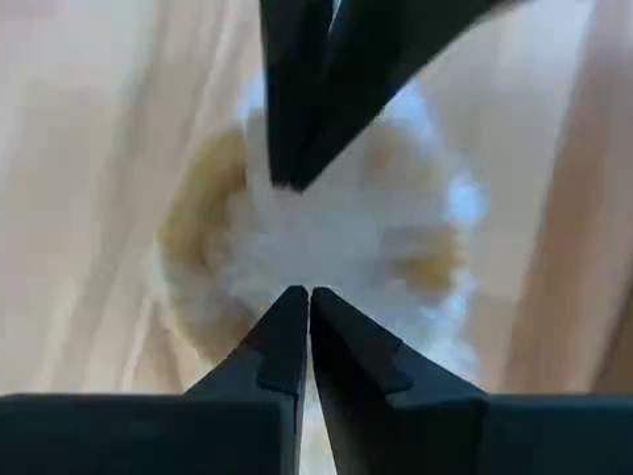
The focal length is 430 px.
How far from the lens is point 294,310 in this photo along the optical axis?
0.290ft

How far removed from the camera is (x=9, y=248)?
191mm

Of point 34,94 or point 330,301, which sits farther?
point 34,94

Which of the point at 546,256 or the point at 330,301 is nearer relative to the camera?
the point at 330,301

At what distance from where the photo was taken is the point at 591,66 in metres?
0.232

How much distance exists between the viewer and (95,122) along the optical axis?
19.7cm

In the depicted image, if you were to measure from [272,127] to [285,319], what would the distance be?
4.2cm

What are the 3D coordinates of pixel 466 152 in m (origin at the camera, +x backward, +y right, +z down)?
(-0.222, 0.074, -0.043)

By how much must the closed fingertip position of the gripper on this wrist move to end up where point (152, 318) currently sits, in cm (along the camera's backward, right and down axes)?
(-9.0, -8.0, 2.0)

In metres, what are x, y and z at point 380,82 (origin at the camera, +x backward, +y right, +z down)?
(-0.086, 0.012, -0.031)

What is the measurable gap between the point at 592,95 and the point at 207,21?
19.9 cm

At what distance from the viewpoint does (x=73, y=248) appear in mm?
195

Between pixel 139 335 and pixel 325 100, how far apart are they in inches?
6.26

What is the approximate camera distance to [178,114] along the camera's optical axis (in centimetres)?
20.2

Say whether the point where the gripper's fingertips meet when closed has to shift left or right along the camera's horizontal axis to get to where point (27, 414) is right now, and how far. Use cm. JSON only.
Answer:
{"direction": "left", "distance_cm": 2.4}

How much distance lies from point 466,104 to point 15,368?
0.256 metres

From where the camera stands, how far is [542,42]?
228mm

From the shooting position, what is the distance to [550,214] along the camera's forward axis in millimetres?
228

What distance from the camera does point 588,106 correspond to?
0.231 meters

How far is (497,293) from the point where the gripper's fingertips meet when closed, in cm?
14.6

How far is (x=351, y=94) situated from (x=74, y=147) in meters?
0.164

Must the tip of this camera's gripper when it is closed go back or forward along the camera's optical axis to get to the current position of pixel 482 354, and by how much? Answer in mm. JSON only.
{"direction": "forward", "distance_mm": 113}

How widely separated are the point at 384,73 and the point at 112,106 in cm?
16.2

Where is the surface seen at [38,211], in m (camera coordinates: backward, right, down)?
(-0.193, -0.133, -0.012)
